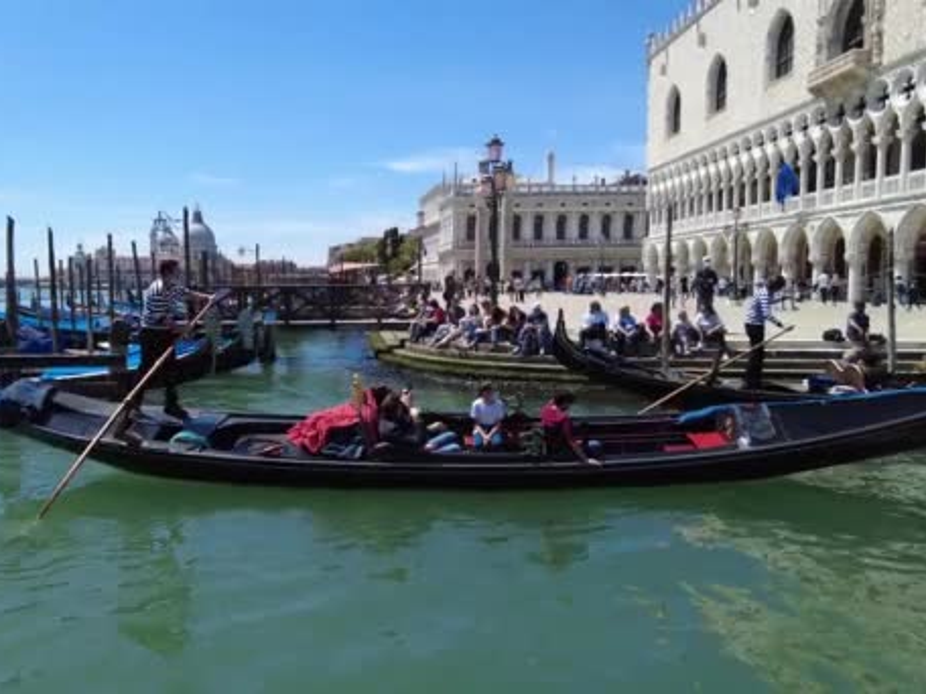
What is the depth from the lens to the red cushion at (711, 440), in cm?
674.2
